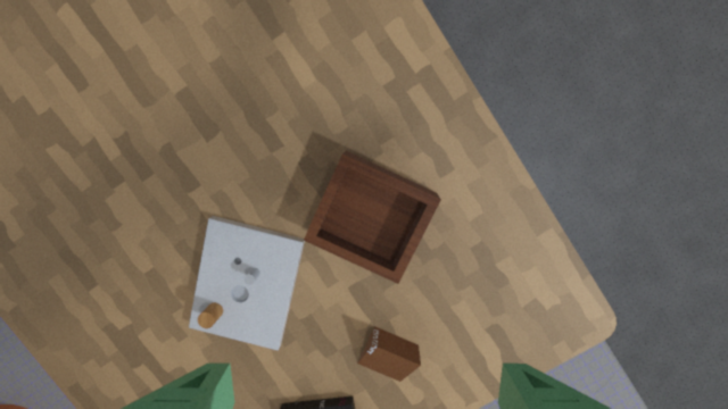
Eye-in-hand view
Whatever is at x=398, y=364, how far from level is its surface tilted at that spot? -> approximately 41°
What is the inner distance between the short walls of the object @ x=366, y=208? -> approximately 2.5 inches
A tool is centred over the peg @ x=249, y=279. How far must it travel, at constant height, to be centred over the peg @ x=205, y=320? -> approximately 1.9 inches
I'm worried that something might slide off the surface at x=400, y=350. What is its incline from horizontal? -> approximately 89°
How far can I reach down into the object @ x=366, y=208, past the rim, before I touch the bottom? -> approximately 0.9 inches
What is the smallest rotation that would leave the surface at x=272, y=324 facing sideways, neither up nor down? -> approximately 90°
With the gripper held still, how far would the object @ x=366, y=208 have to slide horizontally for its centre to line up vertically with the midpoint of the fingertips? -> approximately 1.0 inches
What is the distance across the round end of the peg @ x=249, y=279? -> approximately 0.3 inches
